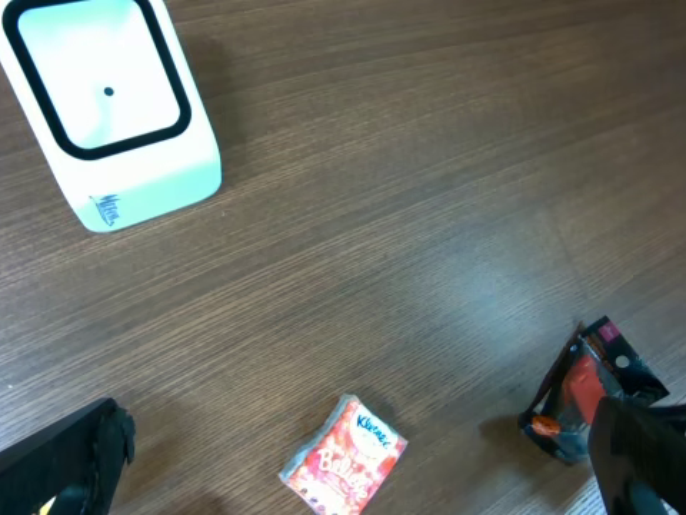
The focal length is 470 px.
[request] Wedging a spacer between the white scanner at x=90, y=55 and the red packet at x=337, y=469, should it be placed just right or left of the red packet at x=337, y=469 in the image?
[reply] Left
[request] From the camera's view, which side of the white scanner at x=90, y=55 should I push, right or left, to slide it toward the red packet at x=337, y=469?
[reply] Left
